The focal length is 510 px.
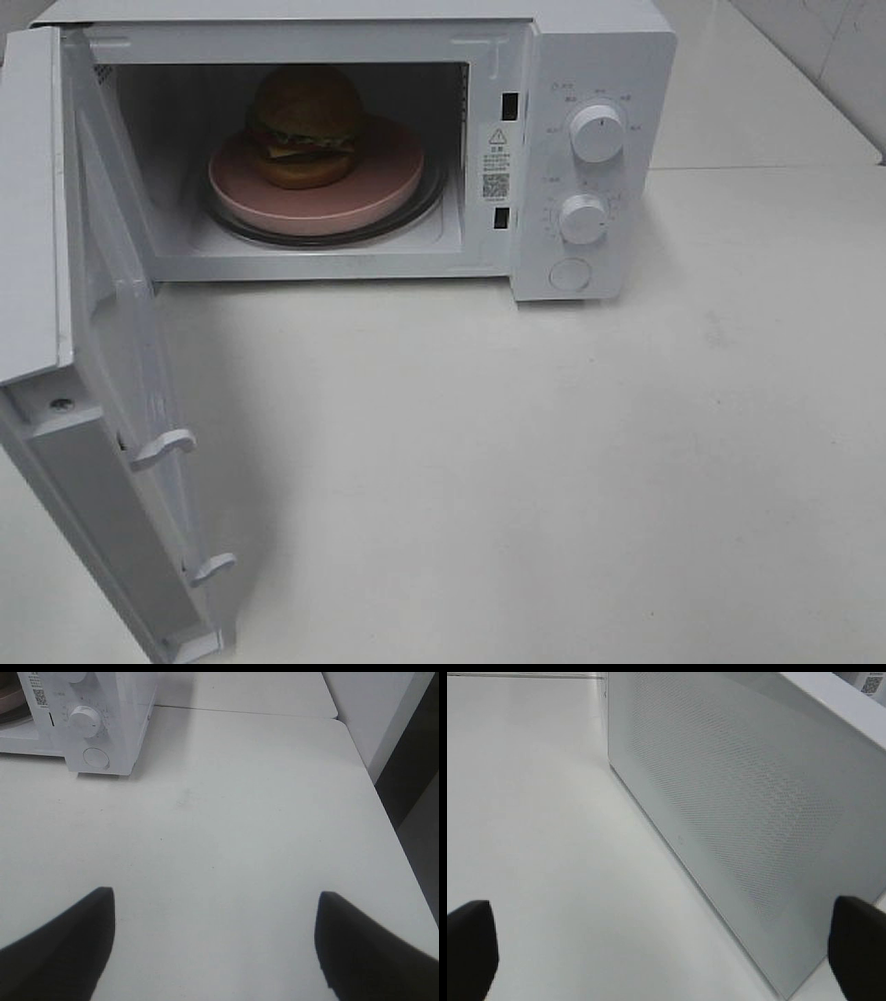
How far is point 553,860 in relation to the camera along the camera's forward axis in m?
0.283

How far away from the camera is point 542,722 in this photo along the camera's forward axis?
387 mm

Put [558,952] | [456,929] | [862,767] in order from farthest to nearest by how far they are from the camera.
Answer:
[558,952] > [862,767] > [456,929]

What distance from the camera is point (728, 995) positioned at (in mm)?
232

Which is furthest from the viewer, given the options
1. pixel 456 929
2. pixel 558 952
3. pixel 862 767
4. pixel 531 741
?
pixel 531 741

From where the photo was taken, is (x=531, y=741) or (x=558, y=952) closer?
(x=558, y=952)

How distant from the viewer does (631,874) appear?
280mm

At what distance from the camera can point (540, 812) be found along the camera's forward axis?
1.019 feet

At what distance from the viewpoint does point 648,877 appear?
0.916 feet

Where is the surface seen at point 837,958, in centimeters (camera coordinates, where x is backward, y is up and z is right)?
(-10.8, -2.6, 3.6)

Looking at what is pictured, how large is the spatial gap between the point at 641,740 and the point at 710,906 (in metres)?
0.102

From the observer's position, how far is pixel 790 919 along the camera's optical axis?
205 mm

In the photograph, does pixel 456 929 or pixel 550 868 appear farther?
pixel 550 868

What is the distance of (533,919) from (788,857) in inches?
5.14

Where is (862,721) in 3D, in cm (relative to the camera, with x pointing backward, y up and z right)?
(-15.1, 3.4, 5.8)

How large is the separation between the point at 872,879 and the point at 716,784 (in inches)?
3.51

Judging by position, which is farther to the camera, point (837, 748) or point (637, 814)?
point (637, 814)

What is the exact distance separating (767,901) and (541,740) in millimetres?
223

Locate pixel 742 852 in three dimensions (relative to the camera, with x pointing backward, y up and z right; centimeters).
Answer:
(-22.5, -0.7, 3.4)

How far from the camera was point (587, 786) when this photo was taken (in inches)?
13.12

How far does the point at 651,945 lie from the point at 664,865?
0.177 feet

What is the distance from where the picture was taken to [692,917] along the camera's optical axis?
263mm

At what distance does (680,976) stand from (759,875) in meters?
0.062
